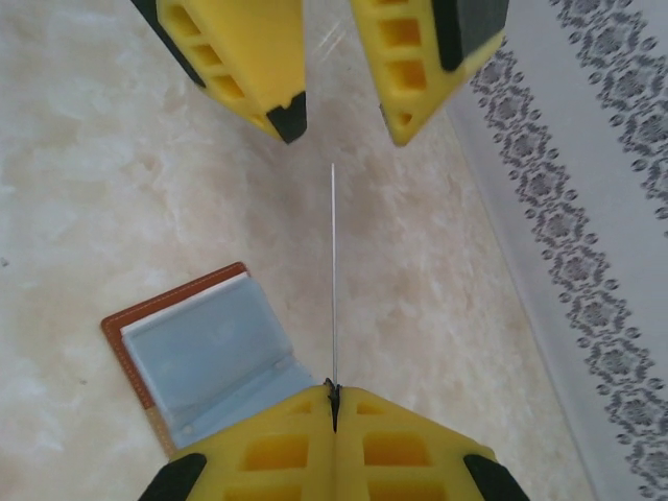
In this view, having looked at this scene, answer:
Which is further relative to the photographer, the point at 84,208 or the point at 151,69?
the point at 151,69

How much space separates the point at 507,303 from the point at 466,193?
15.5cm

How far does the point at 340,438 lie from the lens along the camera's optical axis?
0.068 metres

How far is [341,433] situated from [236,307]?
0.221 metres

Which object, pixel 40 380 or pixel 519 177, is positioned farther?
pixel 519 177

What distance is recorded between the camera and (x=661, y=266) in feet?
1.489

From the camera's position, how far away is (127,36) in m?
0.320

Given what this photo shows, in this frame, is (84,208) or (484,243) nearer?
(84,208)

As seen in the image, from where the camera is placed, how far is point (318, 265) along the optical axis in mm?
355

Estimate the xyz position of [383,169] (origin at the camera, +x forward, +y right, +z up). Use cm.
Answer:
(46.0, 5.5, 9.6)

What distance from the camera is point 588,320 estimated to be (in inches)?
20.17

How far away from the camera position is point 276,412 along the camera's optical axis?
3.08 inches

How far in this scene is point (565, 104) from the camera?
1.692 feet

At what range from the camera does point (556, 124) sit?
0.524 metres

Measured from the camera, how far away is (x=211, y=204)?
31.2 cm

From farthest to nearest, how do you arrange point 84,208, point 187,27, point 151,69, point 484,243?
point 484,243
point 151,69
point 84,208
point 187,27

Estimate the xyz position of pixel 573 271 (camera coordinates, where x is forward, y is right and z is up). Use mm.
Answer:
(521, 306, -22)

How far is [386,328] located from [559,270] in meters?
0.297

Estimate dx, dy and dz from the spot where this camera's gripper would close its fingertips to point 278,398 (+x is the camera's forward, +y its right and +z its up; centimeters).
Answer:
(18.2, -3.8, -6.1)

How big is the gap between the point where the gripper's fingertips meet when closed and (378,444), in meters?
0.024

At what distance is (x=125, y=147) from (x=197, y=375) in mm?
165

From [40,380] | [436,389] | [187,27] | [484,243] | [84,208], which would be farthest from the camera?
[484,243]

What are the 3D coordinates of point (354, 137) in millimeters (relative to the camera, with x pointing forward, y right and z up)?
(450, 22, 129)

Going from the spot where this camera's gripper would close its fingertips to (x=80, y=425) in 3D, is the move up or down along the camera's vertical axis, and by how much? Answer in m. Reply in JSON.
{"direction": "down", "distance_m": 0.055}

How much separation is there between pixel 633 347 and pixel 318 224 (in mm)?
405

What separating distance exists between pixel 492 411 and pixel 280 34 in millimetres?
413

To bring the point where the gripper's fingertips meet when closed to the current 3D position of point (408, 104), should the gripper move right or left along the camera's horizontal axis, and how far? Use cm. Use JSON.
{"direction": "right", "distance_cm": 2.0}
